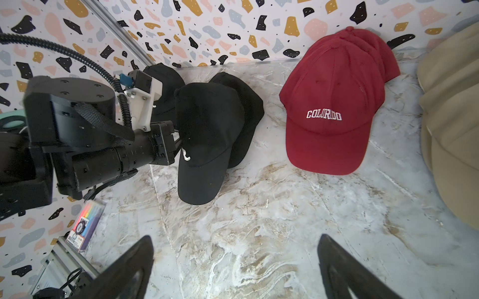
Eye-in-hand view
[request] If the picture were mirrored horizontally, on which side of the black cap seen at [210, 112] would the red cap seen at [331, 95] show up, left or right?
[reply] left
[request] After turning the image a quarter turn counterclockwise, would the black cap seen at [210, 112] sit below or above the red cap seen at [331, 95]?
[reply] below
